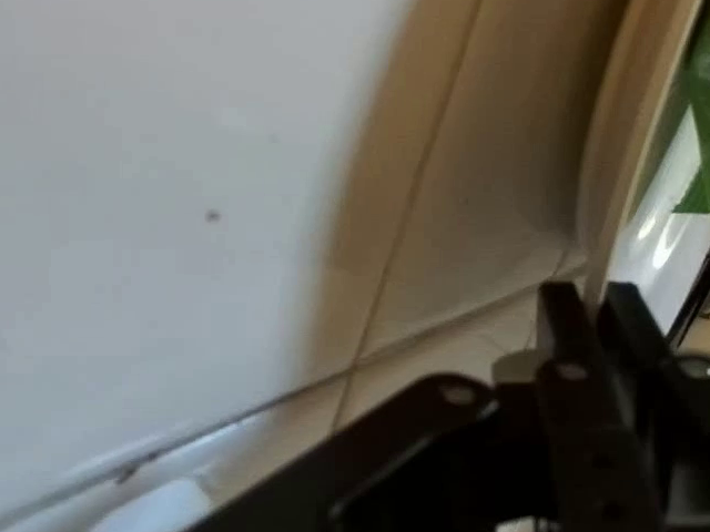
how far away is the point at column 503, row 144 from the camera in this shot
Roughly 160 millimeters
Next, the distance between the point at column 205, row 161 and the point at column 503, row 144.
Roughly 80 millimeters
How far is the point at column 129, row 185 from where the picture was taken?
Roughly 89 millimeters
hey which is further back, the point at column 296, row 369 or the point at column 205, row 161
The point at column 296, row 369
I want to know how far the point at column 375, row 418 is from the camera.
Roughly 117 millimeters
